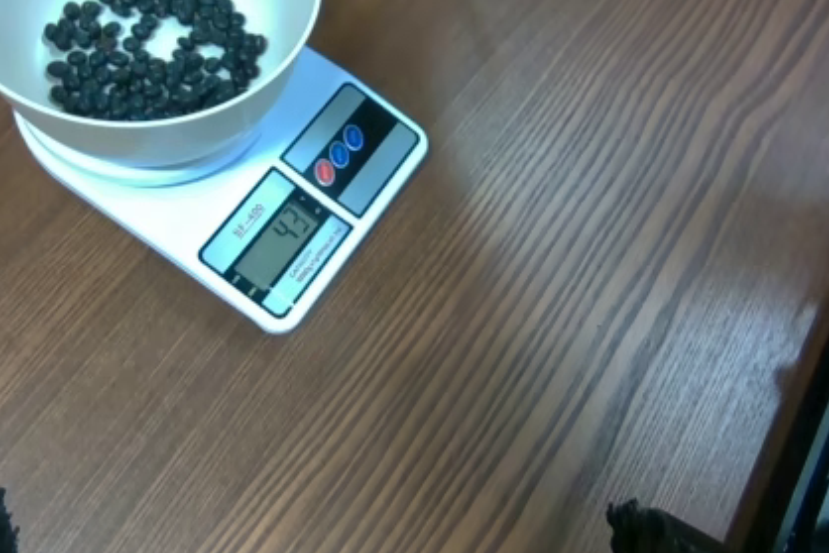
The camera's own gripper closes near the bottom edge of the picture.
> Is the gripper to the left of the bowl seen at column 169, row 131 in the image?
no
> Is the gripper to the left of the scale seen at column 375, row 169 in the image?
yes
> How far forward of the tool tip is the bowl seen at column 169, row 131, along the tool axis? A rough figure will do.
8 inches
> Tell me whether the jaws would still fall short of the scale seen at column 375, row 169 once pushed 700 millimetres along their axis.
no
